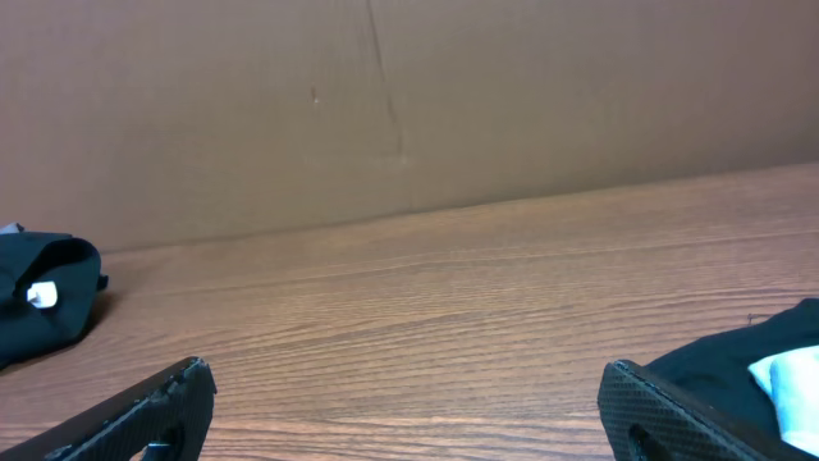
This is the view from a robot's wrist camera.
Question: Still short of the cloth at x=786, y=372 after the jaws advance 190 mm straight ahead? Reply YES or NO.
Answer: NO

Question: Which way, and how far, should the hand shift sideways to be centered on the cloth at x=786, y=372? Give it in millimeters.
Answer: Estimate: 233 mm right.

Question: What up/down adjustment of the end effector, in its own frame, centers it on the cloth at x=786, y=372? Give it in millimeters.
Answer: You'd move 114 mm down.

